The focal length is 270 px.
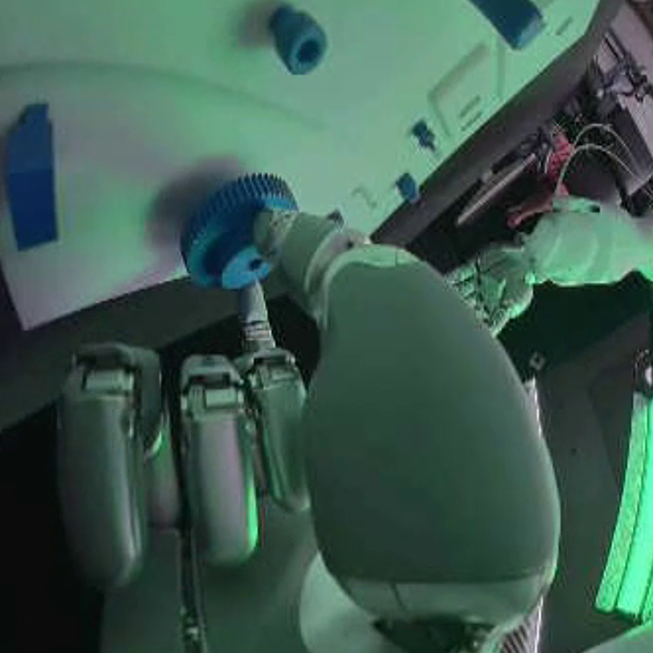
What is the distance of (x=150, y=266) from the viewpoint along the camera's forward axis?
12.9 cm

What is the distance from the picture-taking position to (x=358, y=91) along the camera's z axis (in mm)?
114

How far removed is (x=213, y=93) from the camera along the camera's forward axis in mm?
75

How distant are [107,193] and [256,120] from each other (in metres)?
0.066

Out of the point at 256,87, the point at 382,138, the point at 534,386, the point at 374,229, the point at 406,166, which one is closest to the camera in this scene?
the point at 256,87

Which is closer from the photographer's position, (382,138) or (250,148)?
(250,148)

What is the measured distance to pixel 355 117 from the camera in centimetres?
13.3

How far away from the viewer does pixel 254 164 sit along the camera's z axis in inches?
4.82

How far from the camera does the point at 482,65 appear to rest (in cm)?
13.4

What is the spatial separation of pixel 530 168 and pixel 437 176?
146.5 cm

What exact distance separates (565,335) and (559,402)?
0.634m

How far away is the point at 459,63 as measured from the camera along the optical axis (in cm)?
13.3

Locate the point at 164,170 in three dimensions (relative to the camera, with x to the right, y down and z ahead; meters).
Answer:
(-0.065, -0.050, 0.088)

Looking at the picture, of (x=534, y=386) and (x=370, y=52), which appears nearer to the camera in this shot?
(x=370, y=52)

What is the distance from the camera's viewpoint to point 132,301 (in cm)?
14.5

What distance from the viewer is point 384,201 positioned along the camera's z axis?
29.7 centimetres

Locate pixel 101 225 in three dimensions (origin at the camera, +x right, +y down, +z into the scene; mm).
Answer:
(-93, -34, 83)

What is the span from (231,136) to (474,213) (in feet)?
5.764

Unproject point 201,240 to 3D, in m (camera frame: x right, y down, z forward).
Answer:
(-0.063, -0.035, 0.123)

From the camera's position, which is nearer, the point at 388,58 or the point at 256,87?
the point at 256,87

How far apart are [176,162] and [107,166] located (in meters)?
0.028

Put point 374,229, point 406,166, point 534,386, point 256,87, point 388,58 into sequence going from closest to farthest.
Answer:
point 256,87 < point 388,58 < point 406,166 < point 374,229 < point 534,386

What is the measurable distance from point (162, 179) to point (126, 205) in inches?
0.68
